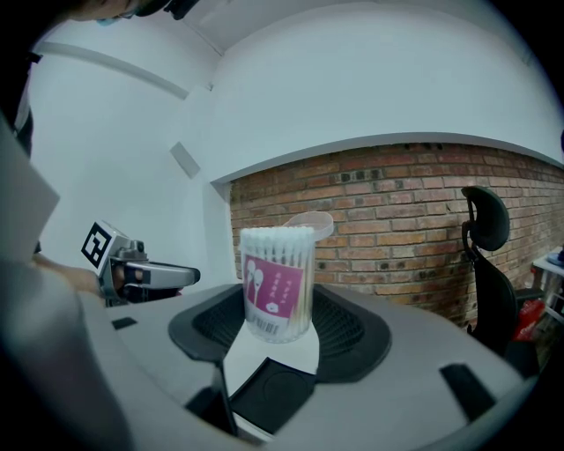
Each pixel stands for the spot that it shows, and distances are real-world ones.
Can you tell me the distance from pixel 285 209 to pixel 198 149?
25.86 inches

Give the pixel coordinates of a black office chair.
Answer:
(495, 299)

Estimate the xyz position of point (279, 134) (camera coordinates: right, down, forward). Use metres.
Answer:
(-0.010, -0.390, 0.546)

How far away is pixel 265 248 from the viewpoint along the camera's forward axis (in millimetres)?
75

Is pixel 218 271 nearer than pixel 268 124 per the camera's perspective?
No

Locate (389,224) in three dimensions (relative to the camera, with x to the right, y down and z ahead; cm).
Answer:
(46.7, 1.8, 48.5)

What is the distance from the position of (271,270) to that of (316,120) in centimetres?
61.7

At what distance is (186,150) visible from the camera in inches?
24.50

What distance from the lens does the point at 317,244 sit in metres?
0.63

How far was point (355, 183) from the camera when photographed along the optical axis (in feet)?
1.80

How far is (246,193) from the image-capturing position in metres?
0.82

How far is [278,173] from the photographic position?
71.9 centimetres

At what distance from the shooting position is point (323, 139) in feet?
1.52

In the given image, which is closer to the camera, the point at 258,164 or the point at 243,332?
the point at 243,332

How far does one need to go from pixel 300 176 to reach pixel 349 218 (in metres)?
0.32

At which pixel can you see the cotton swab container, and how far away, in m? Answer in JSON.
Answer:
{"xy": [275, 284], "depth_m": 0.074}

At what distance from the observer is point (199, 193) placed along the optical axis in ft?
2.37

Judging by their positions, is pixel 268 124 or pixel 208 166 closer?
pixel 268 124

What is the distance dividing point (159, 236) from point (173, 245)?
3.87 inches
